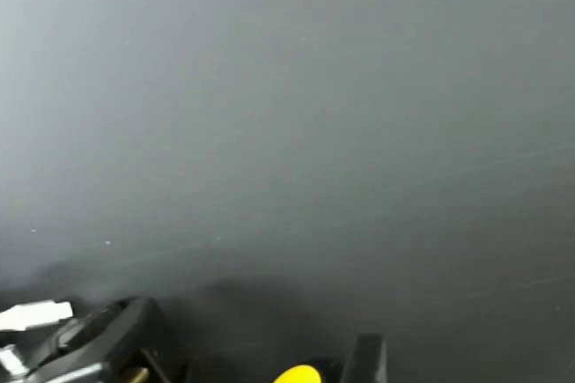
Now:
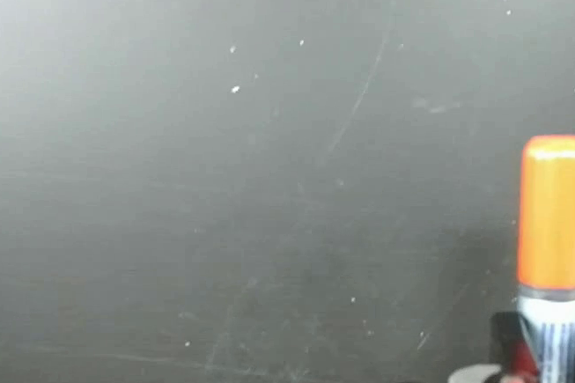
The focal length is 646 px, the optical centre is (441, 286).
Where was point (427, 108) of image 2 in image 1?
out of view
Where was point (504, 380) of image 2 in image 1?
on the gripper
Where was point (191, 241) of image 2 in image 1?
[572, 185]
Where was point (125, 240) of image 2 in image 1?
[524, 199]
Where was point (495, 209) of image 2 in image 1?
out of view
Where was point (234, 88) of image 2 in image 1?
out of view
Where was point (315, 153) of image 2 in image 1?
out of view
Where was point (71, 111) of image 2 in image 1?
[469, 117]
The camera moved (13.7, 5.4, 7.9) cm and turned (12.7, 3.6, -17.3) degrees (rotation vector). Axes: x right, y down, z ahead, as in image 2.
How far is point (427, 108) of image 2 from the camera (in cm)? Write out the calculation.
Same point in image 1: out of view, so can't triangulate
Depth by eye ≈ 22.9 cm
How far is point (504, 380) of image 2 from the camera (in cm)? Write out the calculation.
Same point in image 1: it moves with the camera, so can't triangulate
Depth by eye ≈ 12.9 cm
